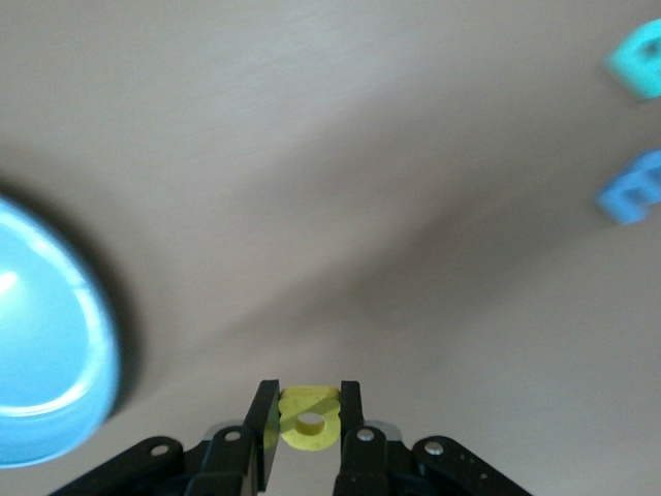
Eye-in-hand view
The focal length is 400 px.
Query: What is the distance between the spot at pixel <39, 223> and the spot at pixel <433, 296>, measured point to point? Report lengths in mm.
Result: 234mm
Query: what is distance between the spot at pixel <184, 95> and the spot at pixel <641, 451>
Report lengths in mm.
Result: 359mm
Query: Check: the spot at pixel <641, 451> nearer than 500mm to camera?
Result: yep
